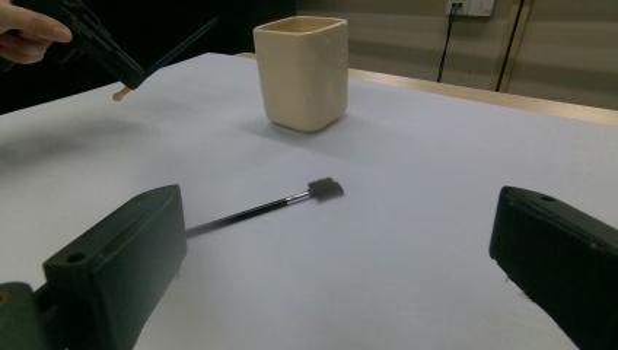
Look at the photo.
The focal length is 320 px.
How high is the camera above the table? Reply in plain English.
The camera is at 0.174 m.
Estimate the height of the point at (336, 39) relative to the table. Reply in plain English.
Its height is 0.097 m.
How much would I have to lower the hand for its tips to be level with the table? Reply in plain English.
The drop is 0.103 m.
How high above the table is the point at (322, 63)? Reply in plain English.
It's 0.078 m up.
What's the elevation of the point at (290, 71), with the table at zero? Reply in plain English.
It's 0.074 m up.
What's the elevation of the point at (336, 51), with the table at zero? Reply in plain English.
It's 0.085 m up.
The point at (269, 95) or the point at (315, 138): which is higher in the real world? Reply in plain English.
The point at (269, 95) is higher.
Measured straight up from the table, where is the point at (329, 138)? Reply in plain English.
Its height is 0.000 m.
